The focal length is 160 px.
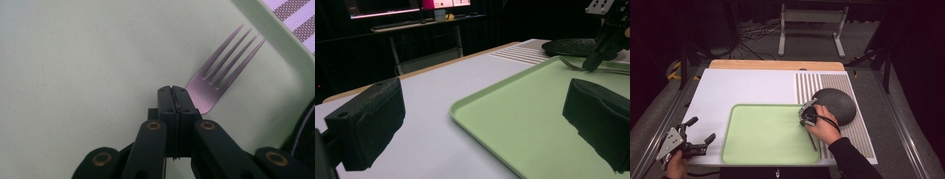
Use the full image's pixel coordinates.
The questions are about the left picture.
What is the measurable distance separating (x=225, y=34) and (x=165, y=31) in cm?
4.7

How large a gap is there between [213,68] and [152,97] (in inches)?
1.98

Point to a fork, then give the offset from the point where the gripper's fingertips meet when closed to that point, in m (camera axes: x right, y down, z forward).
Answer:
(222, 61), offset (0.039, -0.027, 0.006)

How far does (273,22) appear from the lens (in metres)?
0.117

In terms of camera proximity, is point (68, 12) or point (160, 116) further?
point (68, 12)

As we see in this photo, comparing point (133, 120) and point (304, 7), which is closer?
point (133, 120)

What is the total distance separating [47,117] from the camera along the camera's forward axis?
0.112 metres

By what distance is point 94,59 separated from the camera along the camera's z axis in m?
0.120

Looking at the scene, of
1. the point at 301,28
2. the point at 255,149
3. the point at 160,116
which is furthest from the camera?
the point at 301,28

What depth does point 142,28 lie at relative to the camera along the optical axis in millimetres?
125

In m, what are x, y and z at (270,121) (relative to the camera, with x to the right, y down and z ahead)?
(0.080, 0.023, 0.113)

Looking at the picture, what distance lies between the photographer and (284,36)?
116 millimetres

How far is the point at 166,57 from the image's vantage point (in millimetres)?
121

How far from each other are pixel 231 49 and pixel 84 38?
11.2cm

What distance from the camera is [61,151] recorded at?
108 millimetres

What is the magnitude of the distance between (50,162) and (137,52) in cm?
9.5

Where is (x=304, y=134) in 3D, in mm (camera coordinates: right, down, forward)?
(87, 26, 94)

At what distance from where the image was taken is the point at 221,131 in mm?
66
